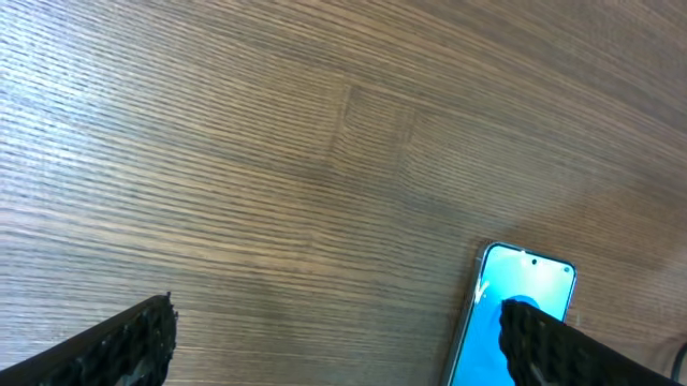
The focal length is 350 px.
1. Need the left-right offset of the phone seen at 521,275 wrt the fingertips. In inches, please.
4.0in right
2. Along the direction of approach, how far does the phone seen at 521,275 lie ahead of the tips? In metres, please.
0.088m
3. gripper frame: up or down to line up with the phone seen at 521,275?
down
